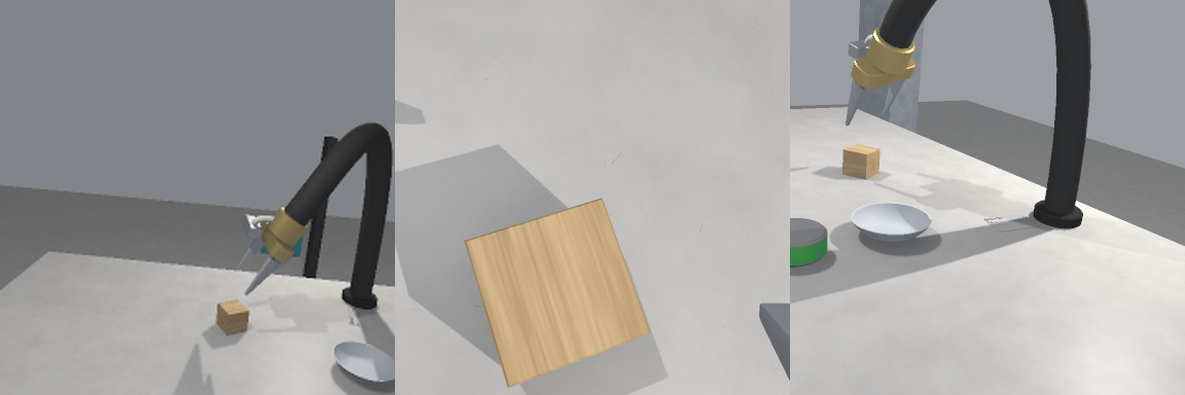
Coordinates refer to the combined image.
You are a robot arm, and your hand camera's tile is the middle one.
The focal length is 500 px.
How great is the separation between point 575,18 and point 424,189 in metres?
0.12

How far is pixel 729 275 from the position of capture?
241mm

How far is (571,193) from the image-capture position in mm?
242

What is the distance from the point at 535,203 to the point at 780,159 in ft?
0.43

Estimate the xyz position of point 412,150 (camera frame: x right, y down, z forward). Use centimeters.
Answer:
(-8.4, -2.2, 23.8)

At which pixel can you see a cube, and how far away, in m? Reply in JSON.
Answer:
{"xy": [556, 290], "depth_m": 0.178}

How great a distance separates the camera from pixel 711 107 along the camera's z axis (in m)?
0.26

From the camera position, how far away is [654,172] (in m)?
0.25

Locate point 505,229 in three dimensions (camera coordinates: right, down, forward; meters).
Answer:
(-0.031, 0.011, 0.182)

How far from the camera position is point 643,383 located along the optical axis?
22.4cm

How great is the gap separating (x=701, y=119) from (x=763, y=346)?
11.7cm

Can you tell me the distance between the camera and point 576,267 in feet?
0.59

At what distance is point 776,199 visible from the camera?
0.26m

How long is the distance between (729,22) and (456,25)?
0.483ft

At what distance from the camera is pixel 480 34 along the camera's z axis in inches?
10.15
